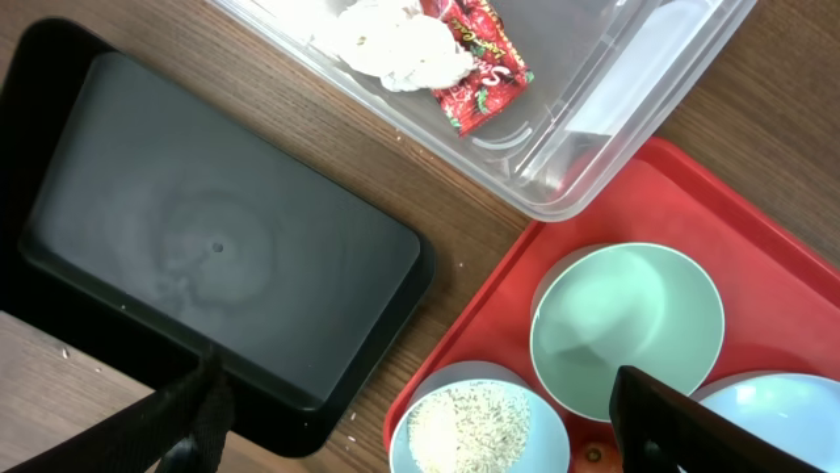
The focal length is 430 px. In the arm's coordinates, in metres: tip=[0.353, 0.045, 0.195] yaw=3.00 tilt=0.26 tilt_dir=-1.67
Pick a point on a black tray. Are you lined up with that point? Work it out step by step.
Black tray: pixel (209, 237)
Spot straight below the gripper: (422, 229)
Error right in the picture ~ -0.150 m
Error up in the picture ~ -0.007 m
Picture right, in the arm's axes = (cos(yaw), sin(yaw)) = (cos(3.00), sin(3.00)) = (-0.990, 0.141)
Picture up, in the arm's axes = (-sin(yaw), cos(yaw)) = (-0.141, -0.990)
Move = error right * picture right + error up * picture up = -0.150 * (-0.990, 0.141) + (-0.007) * (-0.141, -0.990) = (0.149, -0.014) m
Target = tip + move = (0.353, 0.045) + (0.149, -0.014) = (0.502, 0.031) m
Distance to move = sqrt(0.149**2 + (-0.014)**2) = 0.150 m
Lined up (within 0.02 m)? 0.150 >= 0.02, so no
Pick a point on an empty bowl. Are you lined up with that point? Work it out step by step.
Empty bowl: pixel (628, 327)
Spot straight below the gripper: (422, 229)
Error right in the picture ~ 0.150 m
Error up in the picture ~ -0.070 m
Picture right, in the arm's axes = (cos(yaw), sin(yaw)) = (cos(3.00), sin(3.00)) = (-0.990, 0.141)
Picture up, in the arm's axes = (-sin(yaw), cos(yaw)) = (-0.141, -0.990)
Move = error right * picture right + error up * picture up = 0.150 * (-0.990, 0.141) + (-0.070) * (-0.141, -0.990) = (-0.139, 0.090) m
Target = tip + move = (0.353, 0.045) + (-0.139, 0.090) = (0.214, 0.135) m
Distance to move = sqrt((-0.139)**2 + 0.090**2) = 0.166 m
Lined up (within 0.02 m)? 0.166 >= 0.02, so no
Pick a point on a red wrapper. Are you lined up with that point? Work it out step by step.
Red wrapper: pixel (483, 68)
Spot straight below the gripper: (422, 229)
Error right in the picture ~ 0.034 m
Error up in the picture ~ 0.102 m
Picture right, in the arm's axes = (cos(yaw), sin(yaw)) = (cos(3.00), sin(3.00)) = (-0.990, 0.141)
Picture up, in the arm's axes = (-sin(yaw), cos(yaw)) = (-0.141, -0.990)
Move = error right * picture right + error up * picture up = 0.034 * (-0.990, 0.141) + 0.102 * (-0.141, -0.990) = (-0.048, -0.096) m
Target = tip + move = (0.353, 0.045) + (-0.048, -0.096) = (0.305, -0.051) m
Distance to move = sqrt((-0.048)**2 + (-0.096)**2) = 0.107 m
Lined up (within 0.02 m)? 0.107 >= 0.02, so no
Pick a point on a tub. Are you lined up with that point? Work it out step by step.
Tub: pixel (630, 107)
Spot straight below the gripper: (422, 229)
Error right in the picture ~ 0.095 m
Error up in the picture ~ 0.074 m
Picture right, in the arm's axes = (cos(yaw), sin(yaw)) = (cos(3.00), sin(3.00)) = (-0.990, 0.141)
Picture up, in the arm's axes = (-sin(yaw), cos(yaw)) = (-0.141, -0.990)
Move = error right * picture right + error up * picture up = 0.095 * (-0.990, 0.141) + 0.074 * (-0.141, -0.990) = (-0.104, -0.060) m
Target = tip + move = (0.353, 0.045) + (-0.104, -0.060) = (0.249, -0.015) m
Distance to move = sqrt((-0.104)**2 + (-0.060)**2) = 0.120 m
Lined up (within 0.02 m)? 0.120 >= 0.02, so no
